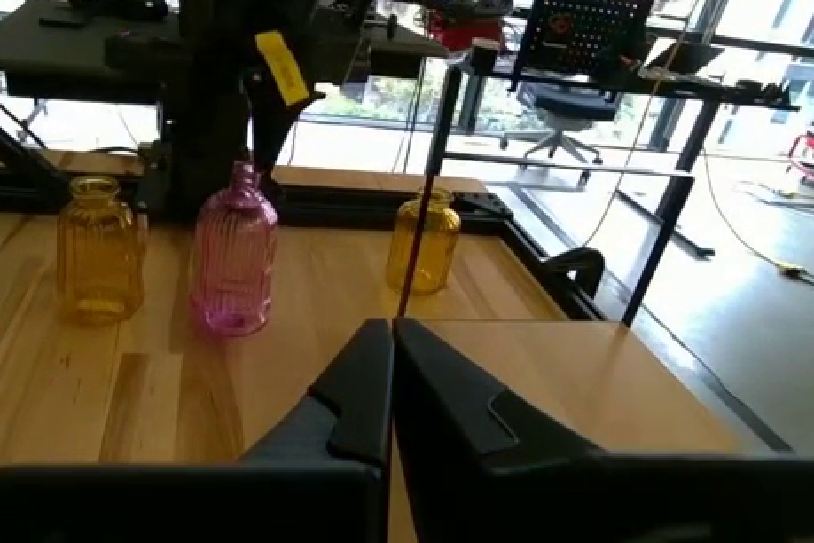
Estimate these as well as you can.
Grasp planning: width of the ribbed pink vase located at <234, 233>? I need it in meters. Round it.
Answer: About 0.06 m.
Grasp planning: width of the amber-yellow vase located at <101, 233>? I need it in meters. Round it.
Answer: About 0.07 m.
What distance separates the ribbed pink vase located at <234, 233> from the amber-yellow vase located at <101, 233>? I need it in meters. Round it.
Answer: 0.10 m or so.
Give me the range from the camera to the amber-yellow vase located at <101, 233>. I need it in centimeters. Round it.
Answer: Close to 43 cm.
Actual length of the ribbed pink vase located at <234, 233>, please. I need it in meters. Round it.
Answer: Maybe 0.14 m.
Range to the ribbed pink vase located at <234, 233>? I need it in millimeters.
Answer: Its depth is about 421 mm.
